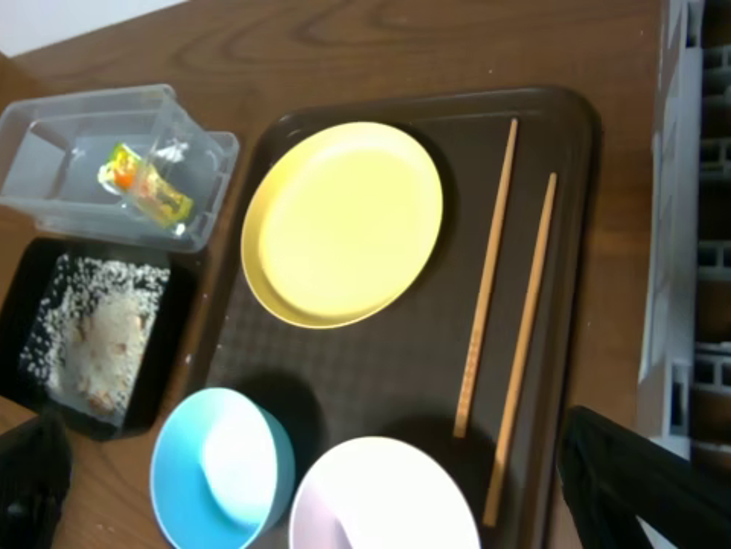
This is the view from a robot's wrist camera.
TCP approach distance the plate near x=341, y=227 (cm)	33.0
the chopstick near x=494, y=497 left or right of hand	right
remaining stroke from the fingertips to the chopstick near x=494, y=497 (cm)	14.7
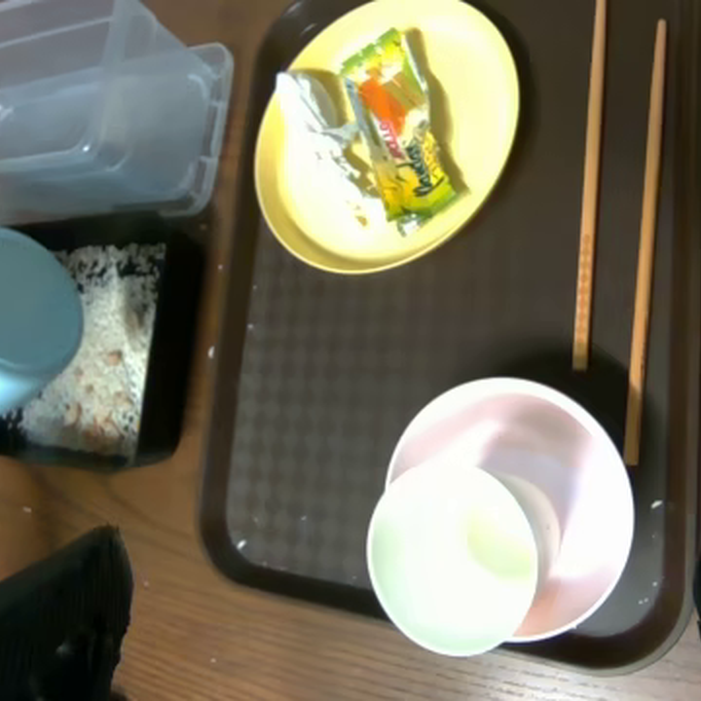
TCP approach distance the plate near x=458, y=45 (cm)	35.5
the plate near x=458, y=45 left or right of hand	right
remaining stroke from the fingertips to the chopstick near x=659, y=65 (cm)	29.6
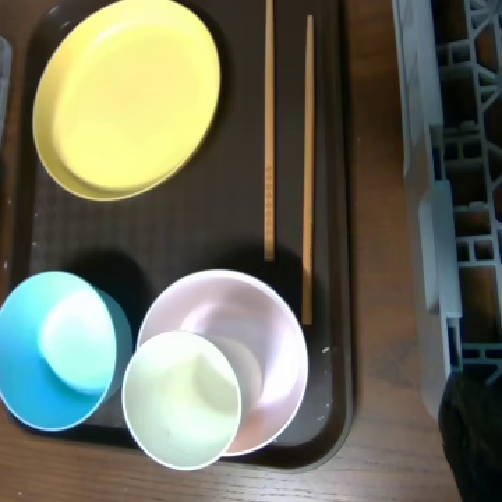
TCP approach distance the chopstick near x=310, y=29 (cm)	31.7
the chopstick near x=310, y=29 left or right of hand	right
